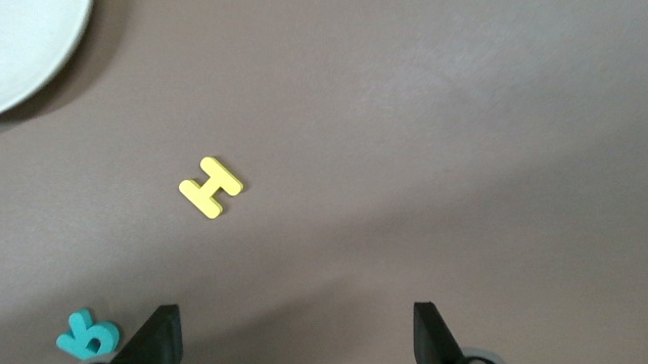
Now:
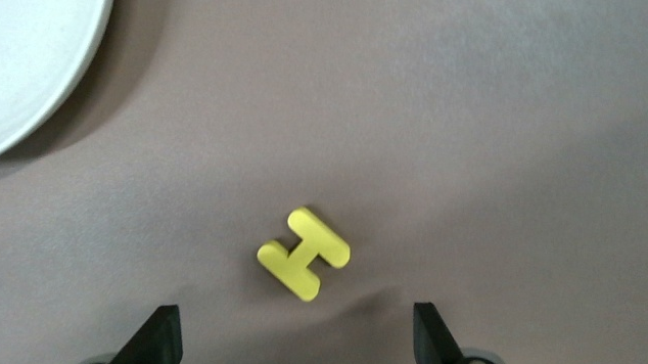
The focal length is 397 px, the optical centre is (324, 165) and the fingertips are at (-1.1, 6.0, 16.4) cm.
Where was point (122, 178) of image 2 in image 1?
[88, 135]
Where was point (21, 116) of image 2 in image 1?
[19, 88]
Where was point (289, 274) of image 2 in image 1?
[200, 200]
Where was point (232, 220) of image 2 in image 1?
[164, 165]
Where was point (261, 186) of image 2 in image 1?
[185, 142]
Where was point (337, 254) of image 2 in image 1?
[233, 187]
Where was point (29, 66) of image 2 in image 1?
[25, 57]
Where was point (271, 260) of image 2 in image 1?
[188, 191]
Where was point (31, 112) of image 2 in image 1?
[27, 85]
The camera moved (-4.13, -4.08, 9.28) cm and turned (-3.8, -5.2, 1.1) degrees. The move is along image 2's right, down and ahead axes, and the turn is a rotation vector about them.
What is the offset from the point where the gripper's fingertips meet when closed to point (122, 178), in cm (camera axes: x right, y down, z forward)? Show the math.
In image 1: (88, 135)
Lens distortion: small
Without the rotation = (88, 135) rotated by (3.8, 5.2, -1.1) degrees = (132, 114)
Disparity in y = 114 - 178 = -64 px
Pixels from centre = 114 - 165 = -51 px
Depth = (focal length · move down - pixels from centre · move ahead) / disparity = (397 · (-4.08) - (-51) · 9.28) / (-64) = (-1619.76 - (-473.28)) / (-64) = -1146.48 / (-64) = 17.9 cm
Right of the camera = (x - centre x) · depth / focal length = (122 - 324) · 17.9 / 397 = -9.1 cm
Down from the camera = (y - centre y) · depth / focal length = (178 - 165) · 17.9 / 397 = 0.6 cm
From the fingertips = (right, down, depth) - fingertips = (-9.1, 0.6, 17.9) - (-1.1, 6.0, 16.4) = (-8.0, -5.4, 1.5) cm
If I closed now, would that point be between the fingertips? no
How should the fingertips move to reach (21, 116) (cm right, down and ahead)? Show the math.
In image 1: (19, 88)
Lens distortion: small
Without the rotation = (19, 88) rotated by (3.8, 5.2, -1.1) degrees = (67, 71)
Disparity in x = 67 - 21 = 46 px
Pixels from centre = 67 - 324 = -257 px
Depth = (focal length · move right - pixels from centre · move ahead) / disparity = (397 · (-4.13) - (-257) · 9.28) / 46 = (-1639.61 - (-2384.96)) / 46 = 745.35 / 46 = 16.2 cm
Right of the camera = (x - centre x) · depth / focal length = (21 - 324) · 16.2 / 397 = -12.4 cm
Down from the camera = (y - centre y) · depth / focal length = (116 - 165) · 16.2 / 397 = -2.0 cm
From the fingertips = (right, down, depth) - fingertips = (-12.4, -2.0, 16.2) - (-1.1, 6.0, 16.4) = (-11.3, -8.0, -0.2) cm
If I closed now, would that point be between the fingertips? no
